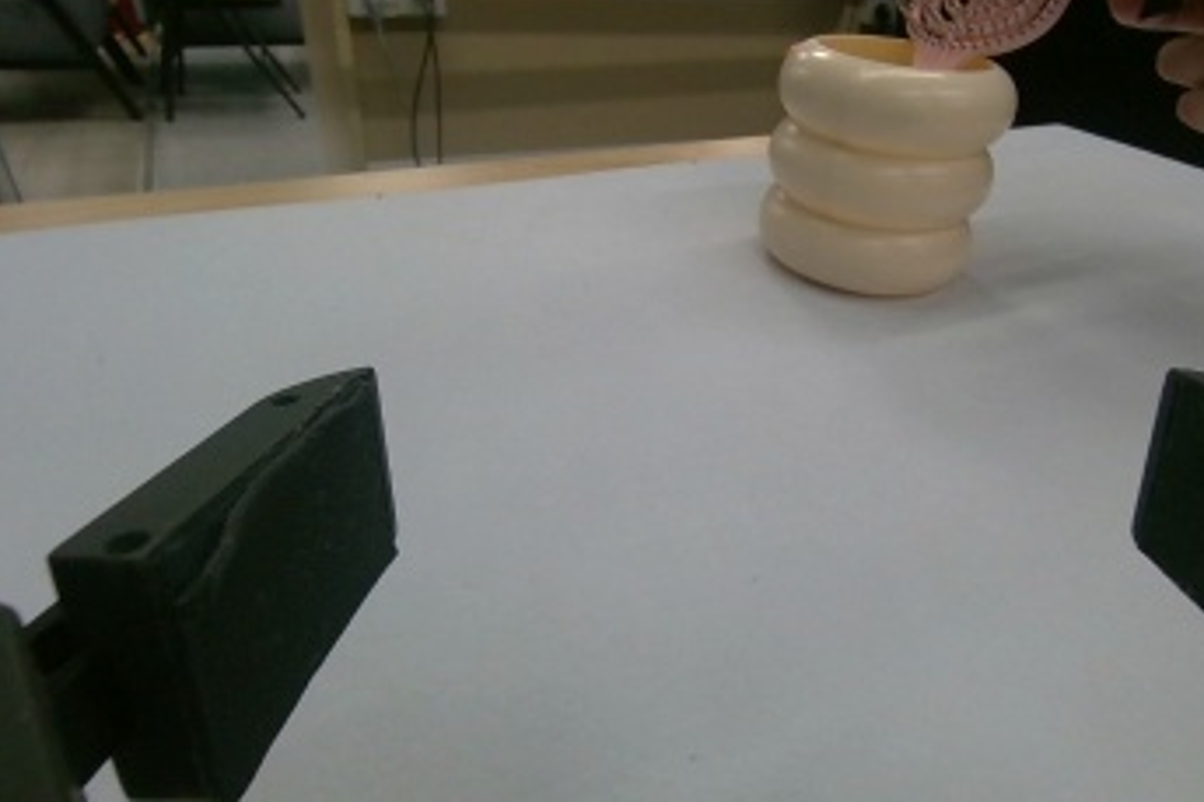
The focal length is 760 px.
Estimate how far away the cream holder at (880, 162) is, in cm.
33.3
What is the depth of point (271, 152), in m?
2.492
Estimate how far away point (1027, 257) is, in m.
0.413
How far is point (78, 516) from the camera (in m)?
0.200
